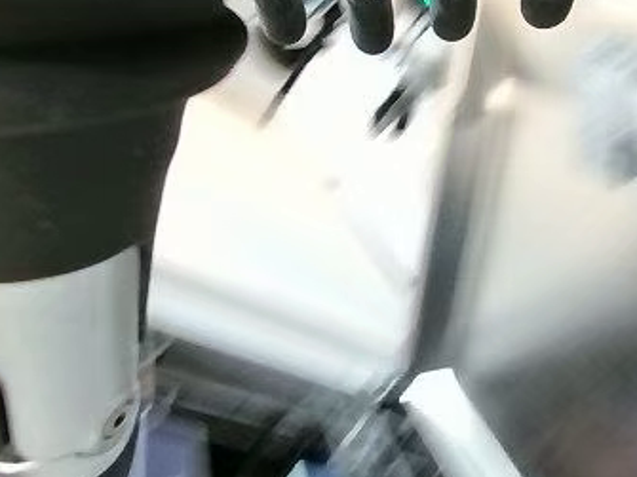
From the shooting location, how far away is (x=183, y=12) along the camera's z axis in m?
0.056

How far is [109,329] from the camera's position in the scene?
0.085 metres

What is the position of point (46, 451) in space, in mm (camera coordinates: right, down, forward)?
(-42, 33, 100)

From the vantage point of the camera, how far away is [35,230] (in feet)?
0.208

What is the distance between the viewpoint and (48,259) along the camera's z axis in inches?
2.66

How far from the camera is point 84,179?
2.40 inches

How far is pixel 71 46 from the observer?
0.167 ft

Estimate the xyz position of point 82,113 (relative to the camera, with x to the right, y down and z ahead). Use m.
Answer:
(-0.020, -0.011, 0.053)

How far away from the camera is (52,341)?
80 millimetres

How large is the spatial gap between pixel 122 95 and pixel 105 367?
49 mm

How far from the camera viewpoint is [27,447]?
0.097m

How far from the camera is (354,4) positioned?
161mm

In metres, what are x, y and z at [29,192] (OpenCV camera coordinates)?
(-0.027, -0.004, 0.060)
